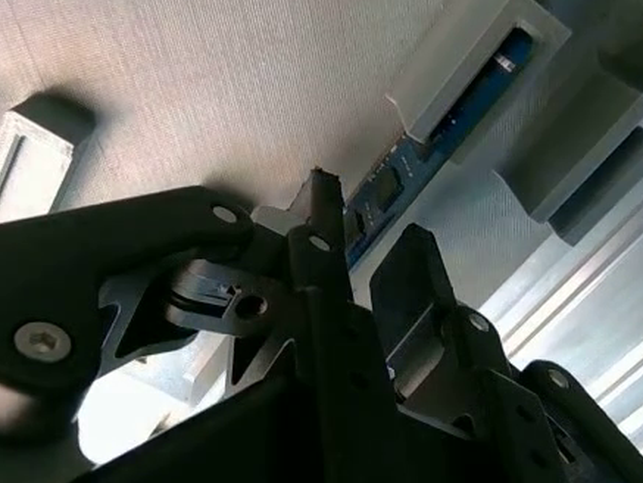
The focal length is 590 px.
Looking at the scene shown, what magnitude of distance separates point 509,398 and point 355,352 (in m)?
0.028

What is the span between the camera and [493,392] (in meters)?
0.096

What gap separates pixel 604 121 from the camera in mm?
129

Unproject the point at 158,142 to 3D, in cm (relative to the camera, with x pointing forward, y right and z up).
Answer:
(15.3, -4.2, 2.6)

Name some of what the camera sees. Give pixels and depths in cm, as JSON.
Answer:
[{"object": "grey fixture block", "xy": [459, 41], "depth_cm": 12.6}]

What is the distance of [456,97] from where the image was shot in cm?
12.3

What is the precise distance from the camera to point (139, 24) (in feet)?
0.457

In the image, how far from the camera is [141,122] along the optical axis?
5.93 inches

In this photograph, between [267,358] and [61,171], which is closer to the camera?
[267,358]

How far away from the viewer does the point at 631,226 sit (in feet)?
0.554

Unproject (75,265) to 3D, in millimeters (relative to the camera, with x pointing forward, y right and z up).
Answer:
(86, -36, -4)

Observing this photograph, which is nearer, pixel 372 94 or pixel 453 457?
pixel 453 457

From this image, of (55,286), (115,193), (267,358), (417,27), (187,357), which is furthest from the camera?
(187,357)

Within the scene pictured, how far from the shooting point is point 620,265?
0.575 ft

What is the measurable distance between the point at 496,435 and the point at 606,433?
3.6 centimetres

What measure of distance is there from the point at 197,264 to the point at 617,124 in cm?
9.2

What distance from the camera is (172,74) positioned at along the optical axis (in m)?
0.145

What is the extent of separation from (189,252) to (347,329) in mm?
31
